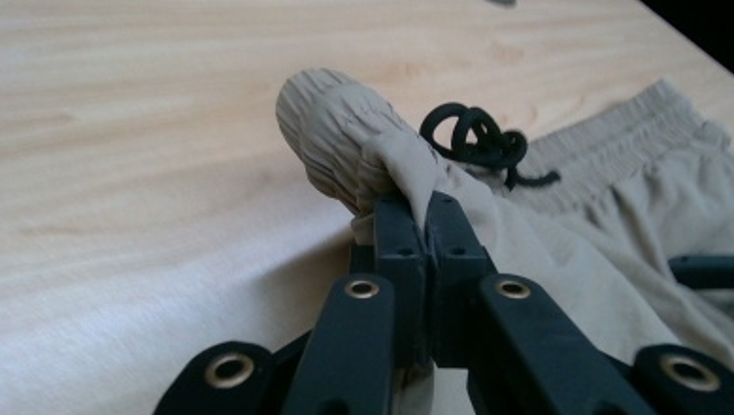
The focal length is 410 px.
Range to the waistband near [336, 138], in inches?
5.2 inches

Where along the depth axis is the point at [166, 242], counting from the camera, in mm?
172 millimeters

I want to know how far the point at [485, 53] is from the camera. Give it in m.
0.333 meters

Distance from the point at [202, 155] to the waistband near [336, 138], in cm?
9.9 centimeters

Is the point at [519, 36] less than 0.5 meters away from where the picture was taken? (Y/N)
Y

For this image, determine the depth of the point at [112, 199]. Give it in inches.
6.9 inches

